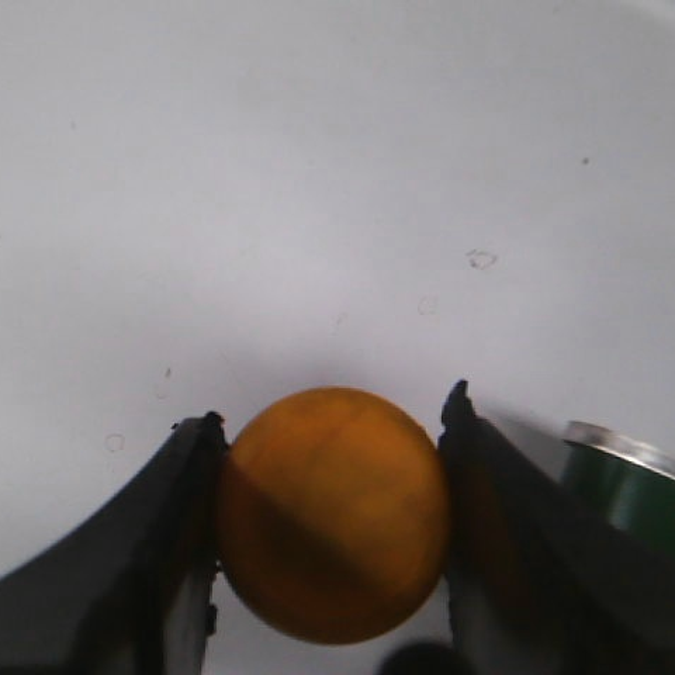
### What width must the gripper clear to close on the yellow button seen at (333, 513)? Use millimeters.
About 37 millimeters

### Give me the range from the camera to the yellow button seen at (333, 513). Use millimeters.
About 108 millimeters

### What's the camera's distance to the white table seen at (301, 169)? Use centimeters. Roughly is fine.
About 22 centimeters

